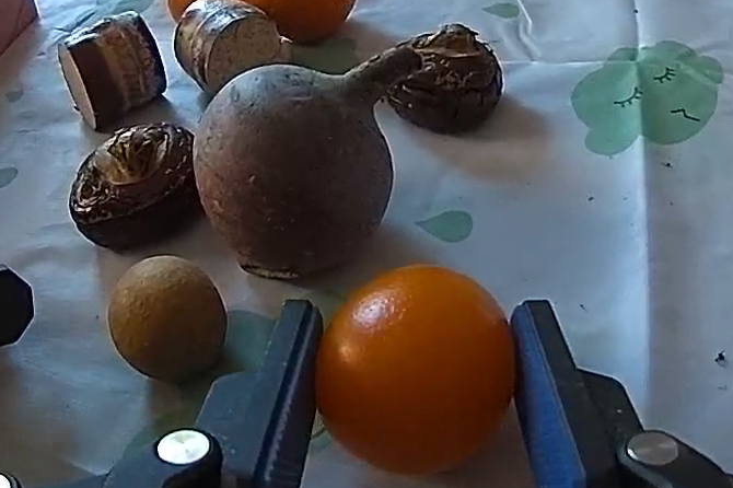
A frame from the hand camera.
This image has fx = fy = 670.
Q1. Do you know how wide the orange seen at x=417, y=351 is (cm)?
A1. About 3.3 cm.

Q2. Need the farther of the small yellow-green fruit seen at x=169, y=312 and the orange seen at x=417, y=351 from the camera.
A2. The farther one is the small yellow-green fruit.

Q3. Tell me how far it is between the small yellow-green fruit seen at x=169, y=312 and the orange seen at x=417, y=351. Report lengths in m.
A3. That's roughly 0.055 m.

